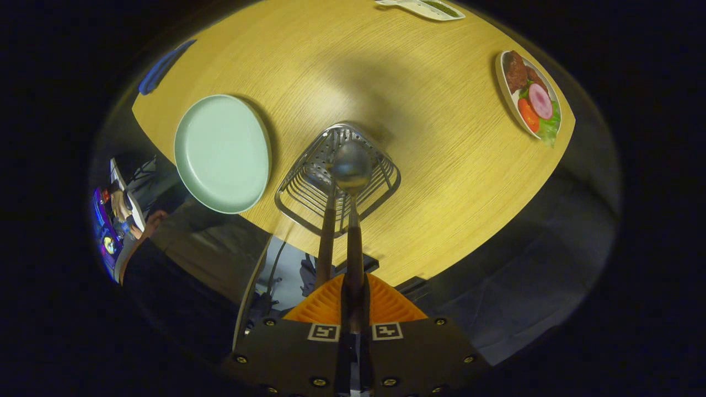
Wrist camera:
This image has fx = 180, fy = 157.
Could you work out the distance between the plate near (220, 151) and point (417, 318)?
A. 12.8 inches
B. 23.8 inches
A
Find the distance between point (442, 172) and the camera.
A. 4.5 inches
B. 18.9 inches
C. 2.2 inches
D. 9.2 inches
D
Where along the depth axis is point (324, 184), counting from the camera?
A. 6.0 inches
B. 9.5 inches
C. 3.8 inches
B
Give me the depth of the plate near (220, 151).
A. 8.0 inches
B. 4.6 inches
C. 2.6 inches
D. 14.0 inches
A
